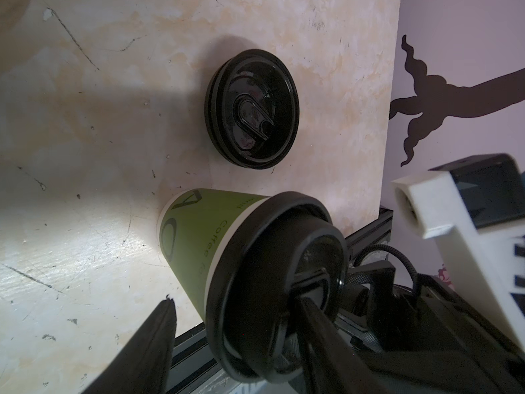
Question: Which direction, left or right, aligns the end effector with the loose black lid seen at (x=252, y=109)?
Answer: right

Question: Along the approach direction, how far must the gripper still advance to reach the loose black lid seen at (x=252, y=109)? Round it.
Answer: approximately 15 cm

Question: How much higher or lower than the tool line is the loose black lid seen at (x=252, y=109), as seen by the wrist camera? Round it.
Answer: up: 6 cm

